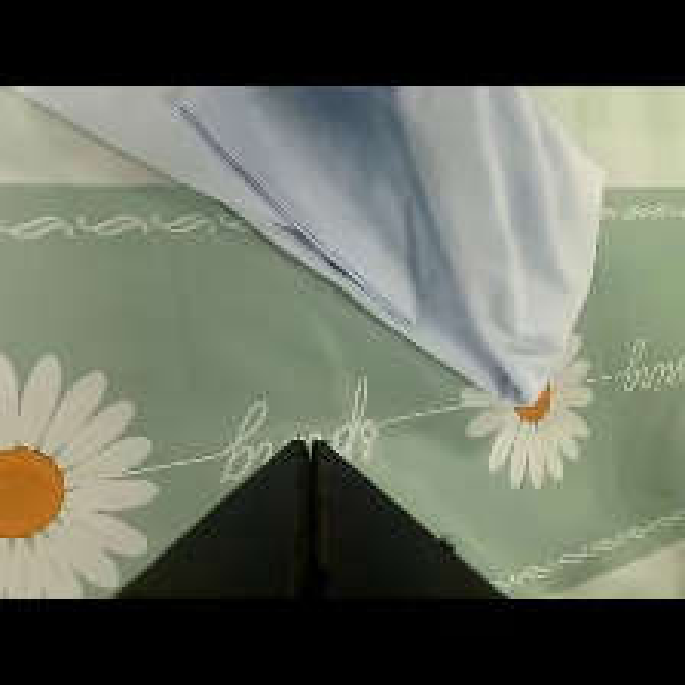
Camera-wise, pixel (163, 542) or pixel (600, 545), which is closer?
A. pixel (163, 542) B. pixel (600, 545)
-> A.
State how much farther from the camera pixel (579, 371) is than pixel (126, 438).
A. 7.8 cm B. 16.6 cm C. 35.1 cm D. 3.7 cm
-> B.
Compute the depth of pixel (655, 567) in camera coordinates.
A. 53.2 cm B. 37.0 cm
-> A.
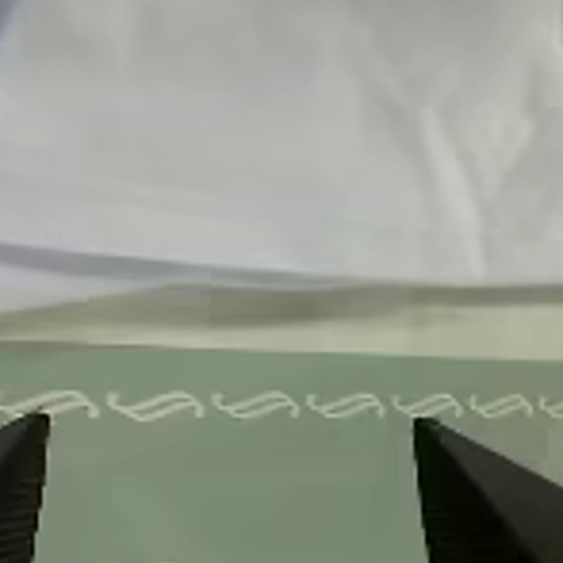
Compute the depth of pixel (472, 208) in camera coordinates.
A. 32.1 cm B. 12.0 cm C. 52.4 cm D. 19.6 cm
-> A.
